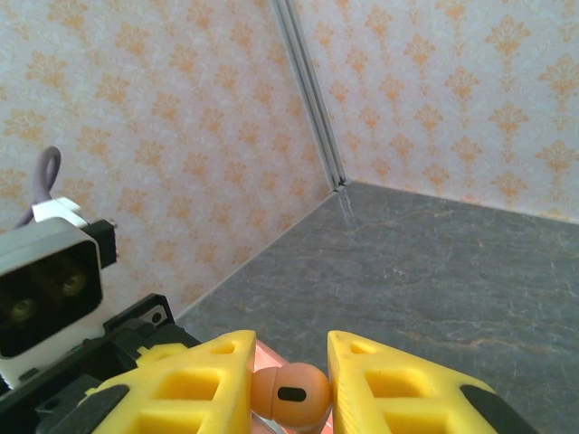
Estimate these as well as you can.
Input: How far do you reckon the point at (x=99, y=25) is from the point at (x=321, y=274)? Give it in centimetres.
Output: roughly 56.5 cm
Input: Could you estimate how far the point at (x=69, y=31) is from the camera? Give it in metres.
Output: roughly 0.552 m
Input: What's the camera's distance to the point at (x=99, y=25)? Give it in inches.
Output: roughly 22.7 in
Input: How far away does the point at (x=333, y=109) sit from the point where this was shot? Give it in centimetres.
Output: roughly 85.8 cm
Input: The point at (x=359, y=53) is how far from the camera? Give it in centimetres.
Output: roughly 71.2 cm
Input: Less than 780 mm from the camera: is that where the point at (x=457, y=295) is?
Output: yes
